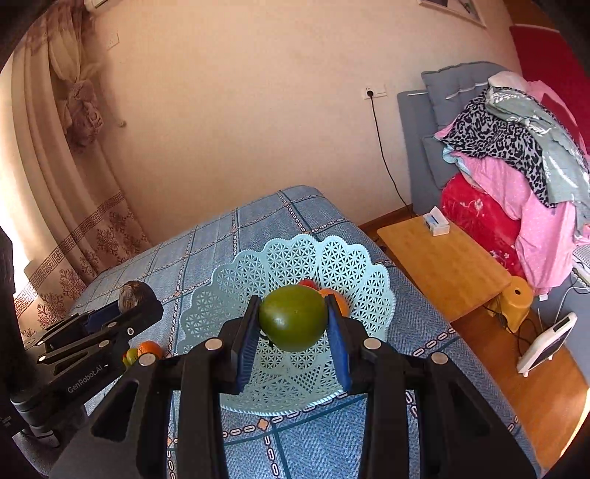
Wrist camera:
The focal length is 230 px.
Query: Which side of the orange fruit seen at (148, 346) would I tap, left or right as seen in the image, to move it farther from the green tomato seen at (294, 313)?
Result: right
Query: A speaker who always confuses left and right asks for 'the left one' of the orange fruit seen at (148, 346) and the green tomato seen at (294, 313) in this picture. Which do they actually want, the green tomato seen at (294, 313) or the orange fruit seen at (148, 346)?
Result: the green tomato
